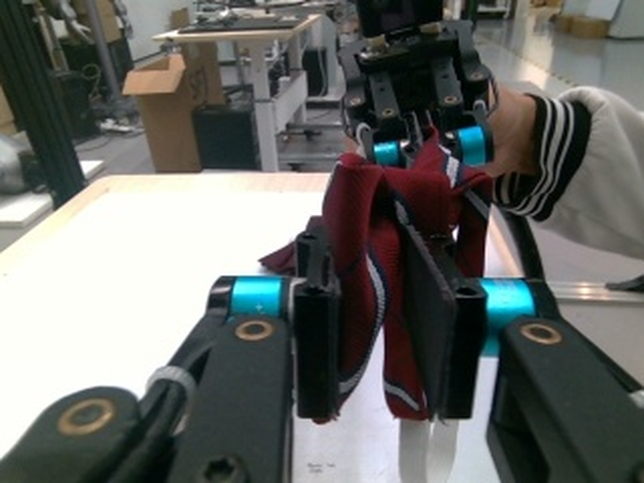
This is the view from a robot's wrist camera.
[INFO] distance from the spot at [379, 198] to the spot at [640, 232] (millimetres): 299
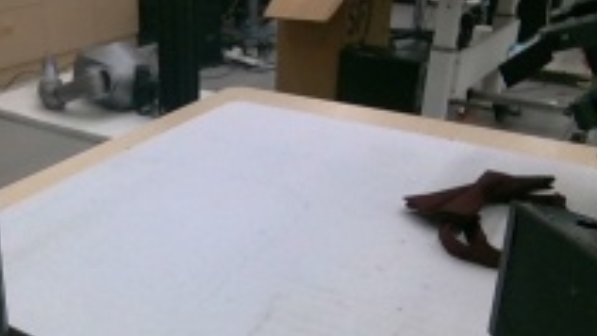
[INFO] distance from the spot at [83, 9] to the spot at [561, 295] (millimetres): 3507
